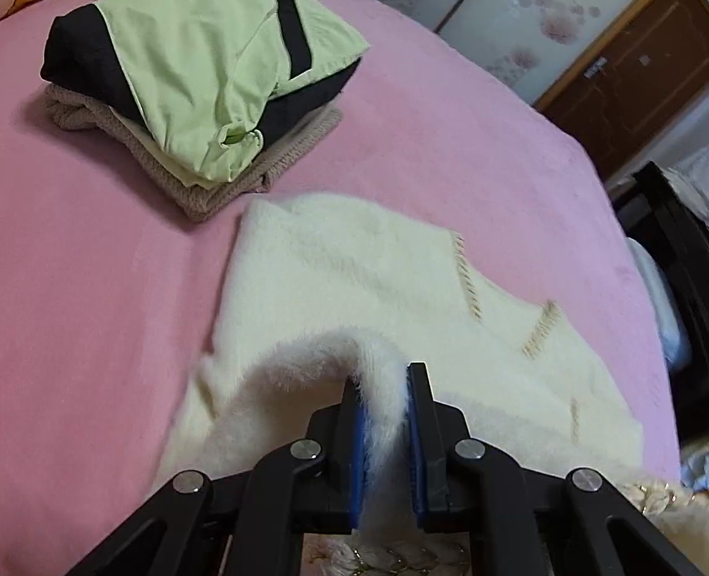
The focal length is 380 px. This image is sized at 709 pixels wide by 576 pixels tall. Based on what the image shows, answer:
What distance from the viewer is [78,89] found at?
0.815ft

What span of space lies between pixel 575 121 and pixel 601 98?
294 mm

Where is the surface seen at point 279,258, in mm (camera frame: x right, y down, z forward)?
(-62, -24, 306)

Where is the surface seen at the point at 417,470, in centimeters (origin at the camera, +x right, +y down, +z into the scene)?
(1.3, 3.9, 7.4)

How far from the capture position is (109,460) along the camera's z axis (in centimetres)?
18.5

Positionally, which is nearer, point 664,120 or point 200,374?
point 200,374

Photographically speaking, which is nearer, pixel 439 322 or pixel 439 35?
pixel 439 322

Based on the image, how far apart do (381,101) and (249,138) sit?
16.00 inches

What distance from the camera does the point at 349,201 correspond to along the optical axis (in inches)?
14.78

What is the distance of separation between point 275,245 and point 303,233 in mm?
31

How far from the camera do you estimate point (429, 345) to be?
346 mm

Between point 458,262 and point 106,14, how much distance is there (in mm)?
474

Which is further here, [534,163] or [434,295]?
[534,163]

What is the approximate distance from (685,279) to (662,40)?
1933 millimetres

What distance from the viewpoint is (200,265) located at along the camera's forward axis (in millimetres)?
303

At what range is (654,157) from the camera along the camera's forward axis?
2.185 meters

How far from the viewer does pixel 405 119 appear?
0.630 m

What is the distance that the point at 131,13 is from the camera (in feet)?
0.813

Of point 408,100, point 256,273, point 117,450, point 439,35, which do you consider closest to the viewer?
point 117,450

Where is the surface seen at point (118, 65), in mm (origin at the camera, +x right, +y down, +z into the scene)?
(-212, -192, 245)

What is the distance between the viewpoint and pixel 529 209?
0.673m

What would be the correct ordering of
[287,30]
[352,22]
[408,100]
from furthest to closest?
1. [352,22]
2. [408,100]
3. [287,30]

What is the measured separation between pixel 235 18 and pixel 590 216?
0.938 m
